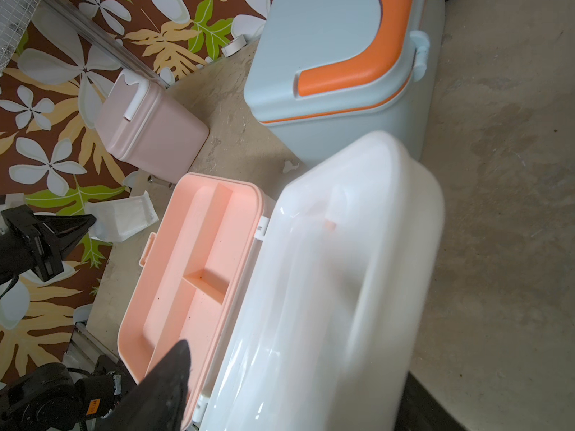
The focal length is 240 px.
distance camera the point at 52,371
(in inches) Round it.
15 inches
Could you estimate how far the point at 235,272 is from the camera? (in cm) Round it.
21 centimetres
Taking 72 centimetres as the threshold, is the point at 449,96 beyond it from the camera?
No
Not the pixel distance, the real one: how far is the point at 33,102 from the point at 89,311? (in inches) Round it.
21 inches
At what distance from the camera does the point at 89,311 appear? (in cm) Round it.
66 centimetres
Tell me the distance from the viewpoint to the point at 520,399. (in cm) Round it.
20 centimetres
